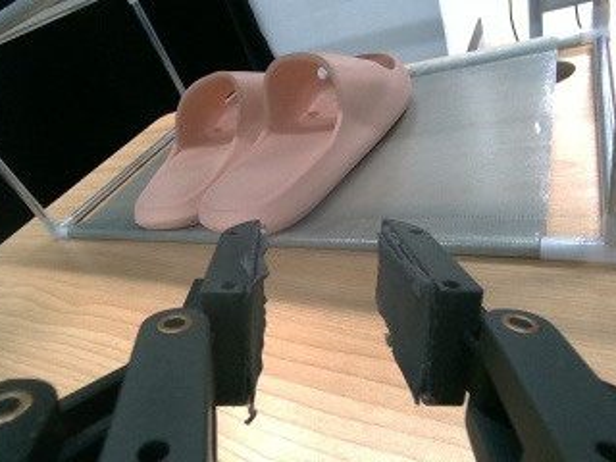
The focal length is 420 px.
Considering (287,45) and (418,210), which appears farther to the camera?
(287,45)

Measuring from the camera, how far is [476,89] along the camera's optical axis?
1.170 ft

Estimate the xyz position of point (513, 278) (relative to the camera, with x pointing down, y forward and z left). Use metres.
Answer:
(0.022, 0.204, -0.097)

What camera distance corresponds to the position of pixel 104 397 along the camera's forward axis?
6.2 centimetres

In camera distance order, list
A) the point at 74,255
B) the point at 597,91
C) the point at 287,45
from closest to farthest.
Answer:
the point at 597,91, the point at 74,255, the point at 287,45

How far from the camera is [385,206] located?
27.6cm

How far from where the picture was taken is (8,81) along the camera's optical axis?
107.7 centimetres

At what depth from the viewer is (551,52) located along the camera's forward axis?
35.8 centimetres

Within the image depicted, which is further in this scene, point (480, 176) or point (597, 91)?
point (597, 91)

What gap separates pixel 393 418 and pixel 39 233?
45.9cm

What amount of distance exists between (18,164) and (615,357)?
133.3cm

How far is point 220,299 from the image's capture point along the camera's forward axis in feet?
0.236

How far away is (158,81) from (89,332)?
4.391 feet

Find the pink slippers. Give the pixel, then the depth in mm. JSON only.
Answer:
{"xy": [283, 135], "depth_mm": 350}

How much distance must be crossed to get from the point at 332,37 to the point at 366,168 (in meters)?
1.587

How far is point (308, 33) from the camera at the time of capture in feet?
5.708

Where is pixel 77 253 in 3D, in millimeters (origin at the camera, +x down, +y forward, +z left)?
(21, 392, 222)

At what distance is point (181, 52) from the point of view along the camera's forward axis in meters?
1.435
